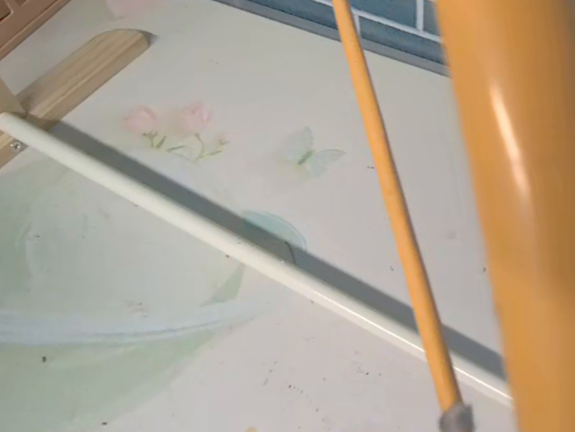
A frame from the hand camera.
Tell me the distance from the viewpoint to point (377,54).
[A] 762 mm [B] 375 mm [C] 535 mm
C
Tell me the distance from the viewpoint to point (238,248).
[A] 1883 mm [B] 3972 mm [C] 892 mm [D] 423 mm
D
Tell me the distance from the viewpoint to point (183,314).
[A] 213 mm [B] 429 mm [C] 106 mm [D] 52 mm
B
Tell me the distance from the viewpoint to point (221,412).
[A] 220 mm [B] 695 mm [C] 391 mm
C
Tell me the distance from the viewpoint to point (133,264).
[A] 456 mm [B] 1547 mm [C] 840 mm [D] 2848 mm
A
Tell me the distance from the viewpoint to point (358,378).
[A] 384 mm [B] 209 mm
A
